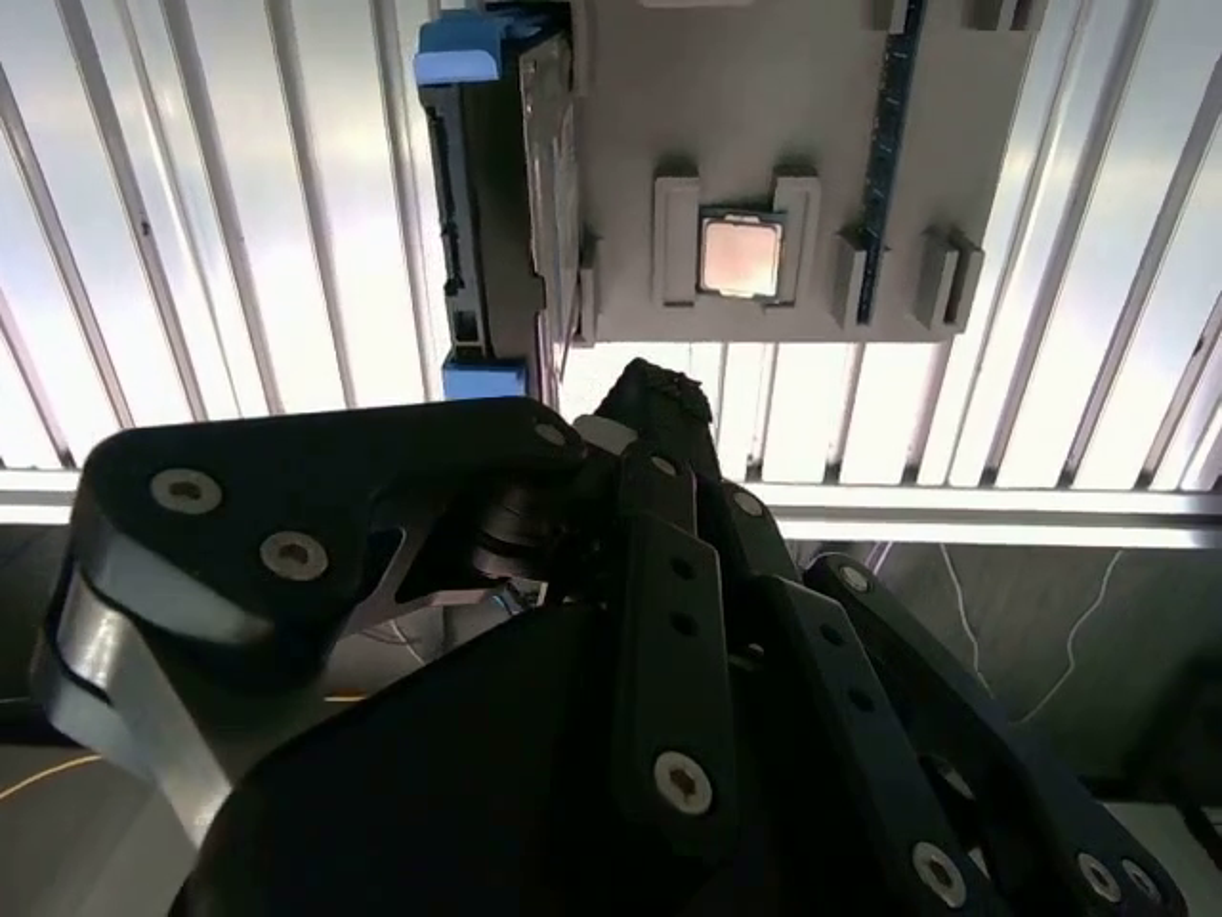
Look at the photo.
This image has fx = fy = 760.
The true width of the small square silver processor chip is 3.2 centimetres.
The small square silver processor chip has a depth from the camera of 30.7 centimetres.
